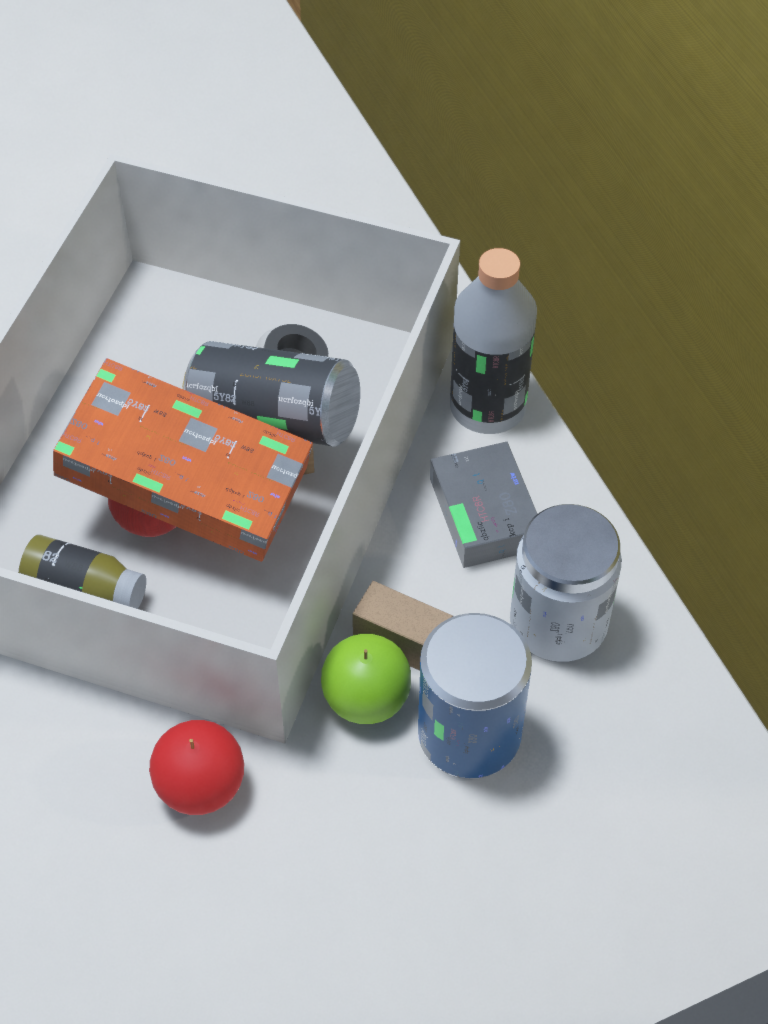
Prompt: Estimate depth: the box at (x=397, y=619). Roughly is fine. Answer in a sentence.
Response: The distance between the lens and the box at (x=397, y=619) is 47 in.

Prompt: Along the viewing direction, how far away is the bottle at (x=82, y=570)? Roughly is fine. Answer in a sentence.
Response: The photo places the bottle at (x=82, y=570) at a depth of 48 in.

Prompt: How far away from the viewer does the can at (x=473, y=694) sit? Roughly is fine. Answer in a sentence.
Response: The depth of the can at (x=473, y=694) is 42 in.

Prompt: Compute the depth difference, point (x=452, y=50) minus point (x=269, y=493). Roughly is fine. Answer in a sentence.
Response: The front-to-back separation from point (x=269, y=493) back to point (x=452, y=50) is 33 in.

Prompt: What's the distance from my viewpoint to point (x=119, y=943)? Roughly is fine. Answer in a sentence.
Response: Point (x=119, y=943) has a depth from the camera of 43 in.

